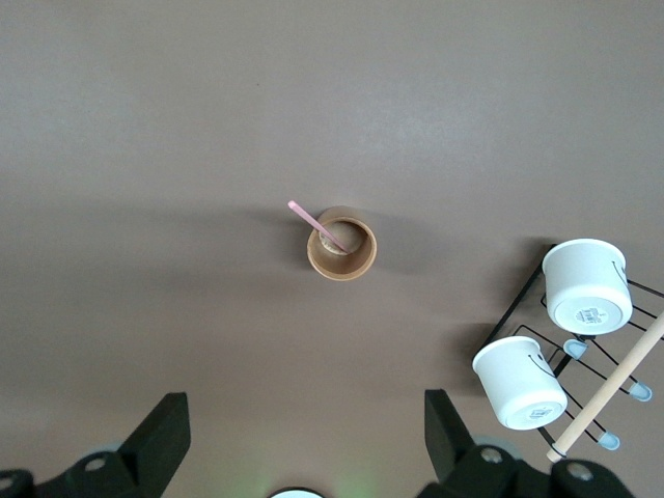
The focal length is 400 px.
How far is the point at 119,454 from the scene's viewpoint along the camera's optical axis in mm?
113

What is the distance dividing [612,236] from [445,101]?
1.061 feet

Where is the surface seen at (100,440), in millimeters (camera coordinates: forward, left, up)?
(689, 406, -329)

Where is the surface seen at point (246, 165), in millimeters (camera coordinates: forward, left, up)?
(582, 127, 124)

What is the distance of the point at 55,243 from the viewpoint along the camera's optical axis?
61.1 cm

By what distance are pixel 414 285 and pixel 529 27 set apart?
15.38 inches

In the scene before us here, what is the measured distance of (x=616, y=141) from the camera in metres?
0.566

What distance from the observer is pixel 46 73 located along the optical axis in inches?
21.98

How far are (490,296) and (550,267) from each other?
0.118m

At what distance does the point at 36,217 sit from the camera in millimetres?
603

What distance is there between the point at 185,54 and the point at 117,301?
0.385 meters

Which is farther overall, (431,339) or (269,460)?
(269,460)

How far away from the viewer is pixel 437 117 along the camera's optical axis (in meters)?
0.564

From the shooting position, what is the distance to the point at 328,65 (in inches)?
21.69

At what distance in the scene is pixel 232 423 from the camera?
2.220ft

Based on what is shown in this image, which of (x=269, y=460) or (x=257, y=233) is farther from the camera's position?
(x=269, y=460)

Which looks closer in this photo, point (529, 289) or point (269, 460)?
point (529, 289)

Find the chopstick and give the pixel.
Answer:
(307, 217)
